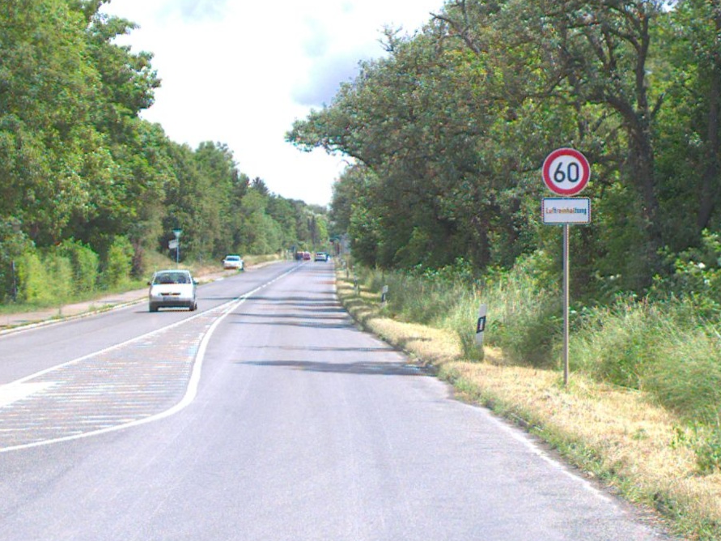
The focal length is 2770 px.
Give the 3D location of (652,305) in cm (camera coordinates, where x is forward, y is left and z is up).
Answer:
(4465, -471, -56)

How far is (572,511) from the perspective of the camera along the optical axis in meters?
18.1

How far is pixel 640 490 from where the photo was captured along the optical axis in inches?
773

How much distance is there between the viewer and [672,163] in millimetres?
45350

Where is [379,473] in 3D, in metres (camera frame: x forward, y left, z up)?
(21.21, -0.14, -1.55)

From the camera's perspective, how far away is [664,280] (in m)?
44.8

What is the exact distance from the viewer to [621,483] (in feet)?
67.6

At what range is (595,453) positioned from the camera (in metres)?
23.0

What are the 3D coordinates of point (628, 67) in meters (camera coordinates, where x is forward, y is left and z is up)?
(46.28, -4.46, 3.36)

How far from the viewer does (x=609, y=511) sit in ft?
59.6

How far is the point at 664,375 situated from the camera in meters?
34.9

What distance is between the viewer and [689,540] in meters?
16.4
